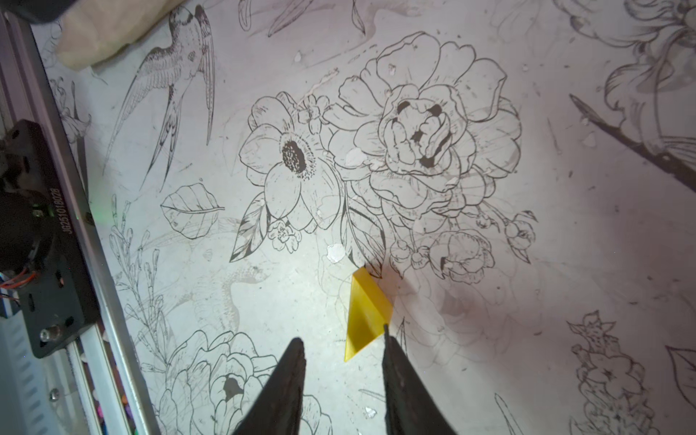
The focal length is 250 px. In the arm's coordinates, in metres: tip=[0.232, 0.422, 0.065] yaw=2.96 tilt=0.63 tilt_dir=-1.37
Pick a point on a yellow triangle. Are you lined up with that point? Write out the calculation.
Yellow triangle: at (367, 315)
Going straight down, the gripper lands at: (356, 331)
Error right in the picture ≈ 0.005 m
Error up in the picture ≈ 0.007 m
Picture right, in the arm's axes = (cos(yaw), sin(yaw)) = (cos(2.96), sin(2.96)) = (-0.984, 0.181)
Picture up, in the arm's axes = (-sin(yaw), cos(yaw)) = (-0.181, -0.984)
Move = error right × picture right + error up × picture up = 0.005 × (-0.984, 0.181) + 0.007 × (-0.181, -0.984) = (-0.006, -0.006) m
New position = tip + move = (0.232, 0.422) + (-0.006, -0.006) = (0.226, 0.416) m
Distance to move = √((-0.006)² + (-0.006)²) = 0.008 m
Lined up (within 0.02 m)? 0.008 < 0.02, so yes
